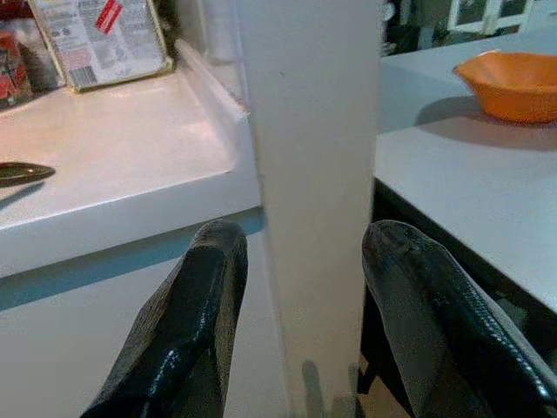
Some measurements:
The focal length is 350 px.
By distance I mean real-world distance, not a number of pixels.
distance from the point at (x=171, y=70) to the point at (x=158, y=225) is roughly 35 centimeters
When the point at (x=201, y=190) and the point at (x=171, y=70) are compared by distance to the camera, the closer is the point at (x=201, y=190).
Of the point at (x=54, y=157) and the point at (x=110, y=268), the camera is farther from the point at (x=54, y=157).
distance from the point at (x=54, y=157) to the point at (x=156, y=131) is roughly 9 centimeters
